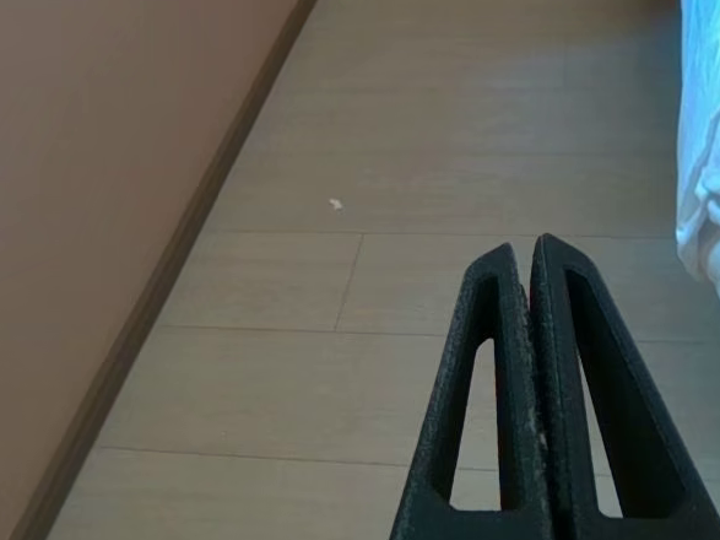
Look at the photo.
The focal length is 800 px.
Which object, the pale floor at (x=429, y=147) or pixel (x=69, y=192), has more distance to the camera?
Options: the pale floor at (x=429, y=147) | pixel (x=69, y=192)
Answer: the pale floor at (x=429, y=147)
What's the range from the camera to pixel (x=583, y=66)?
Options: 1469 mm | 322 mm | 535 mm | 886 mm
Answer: 1469 mm
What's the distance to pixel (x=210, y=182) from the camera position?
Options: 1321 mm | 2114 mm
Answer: 1321 mm
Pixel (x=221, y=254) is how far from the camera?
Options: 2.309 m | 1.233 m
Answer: 1.233 m
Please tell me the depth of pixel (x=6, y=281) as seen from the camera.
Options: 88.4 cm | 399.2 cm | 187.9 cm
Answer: 88.4 cm
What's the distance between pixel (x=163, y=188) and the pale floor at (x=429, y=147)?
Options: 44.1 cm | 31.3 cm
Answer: 44.1 cm
